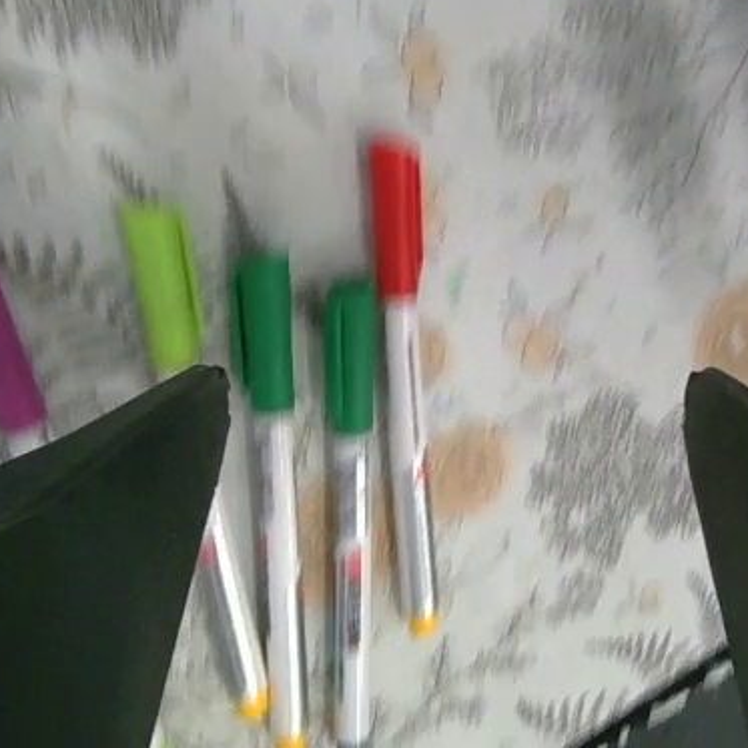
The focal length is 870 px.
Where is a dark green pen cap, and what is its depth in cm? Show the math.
Pixel: (349, 305)
Edges: (350, 279), (350, 434)
Size in the image = 434 - 279 = 155 px
Physical size ~ 4.1 cm
Depth = focal length * physical size / size in the image = 870 * 4.1 / 155 = 23.0 cm
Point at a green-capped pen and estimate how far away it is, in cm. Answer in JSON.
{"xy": [155, 225], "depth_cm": 19.6}
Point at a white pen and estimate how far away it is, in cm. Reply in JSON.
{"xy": [398, 177], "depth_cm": 21.7}
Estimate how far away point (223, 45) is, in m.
0.20
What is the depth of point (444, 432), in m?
0.25
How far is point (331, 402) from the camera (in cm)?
22.5
